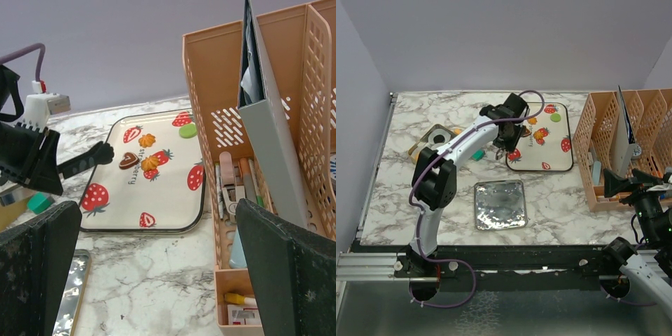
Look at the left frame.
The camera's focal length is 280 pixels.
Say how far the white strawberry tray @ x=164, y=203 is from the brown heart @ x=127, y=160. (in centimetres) 16.6cm.
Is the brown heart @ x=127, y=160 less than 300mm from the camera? No.
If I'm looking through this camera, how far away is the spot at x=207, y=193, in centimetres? 52.4cm.
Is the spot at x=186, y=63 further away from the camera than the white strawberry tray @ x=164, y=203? No.
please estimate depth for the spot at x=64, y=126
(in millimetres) 847mm.
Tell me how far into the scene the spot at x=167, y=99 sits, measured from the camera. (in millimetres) 795mm.
